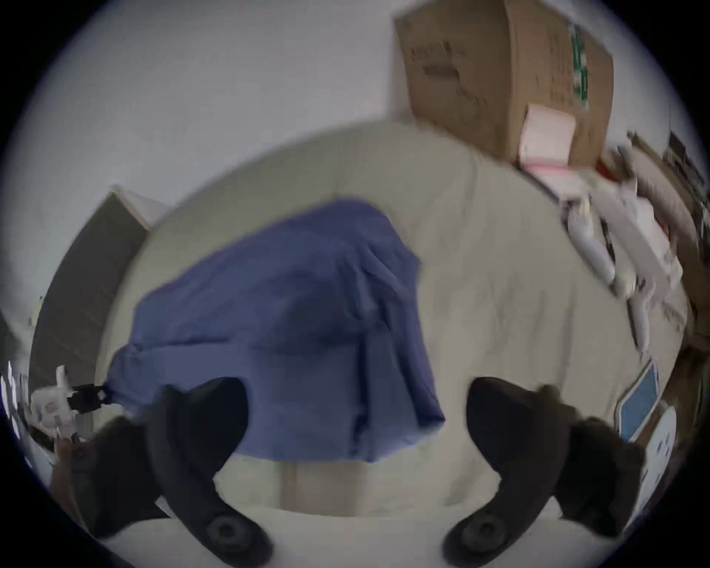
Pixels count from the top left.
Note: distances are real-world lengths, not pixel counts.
range pixel [484, 152] to pixel [460, 166]:
5.3 inches.
range pixel [287, 208] to pixel [367, 124]:
21.6 inches.
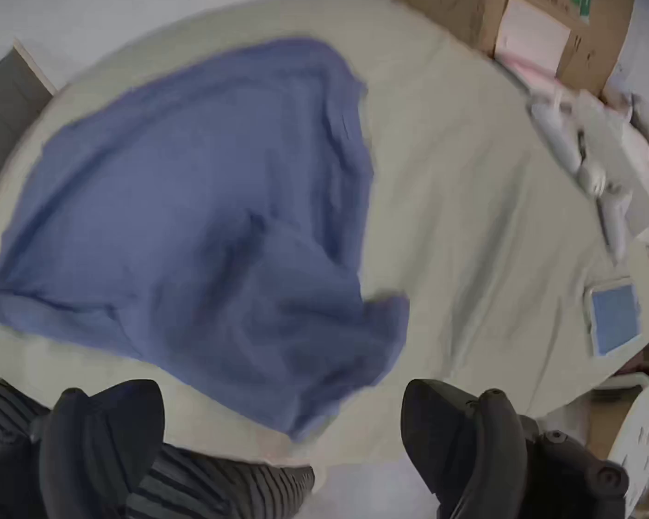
range pixel [359, 312] to pixel [376, 103]:
10.1 inches.
range pixel [499, 347] to pixel [411, 122]:
10.0 inches.
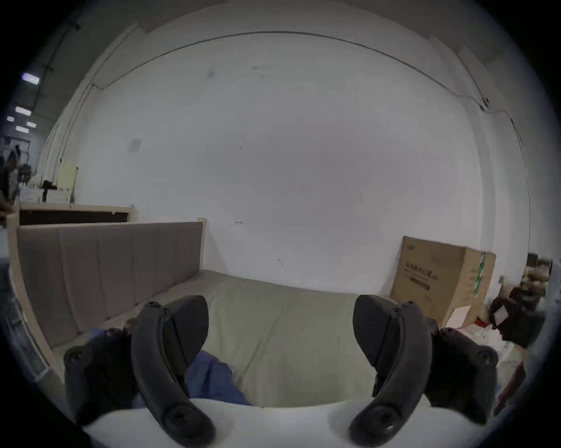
range pixel [328, 305] to pixel [278, 108]:
56.8 inches.
range pixel [394, 292] to pixel [338, 202]:
33.6 inches.
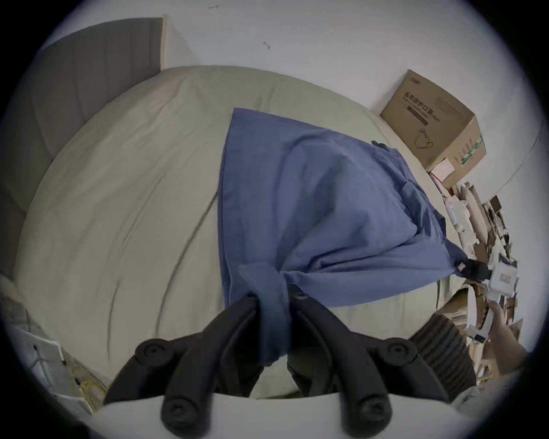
range pixel [329, 121] to pixel [188, 194]:
17.1 inches.
range pixel [357, 119] to pixel [179, 333]:
31.1 inches.
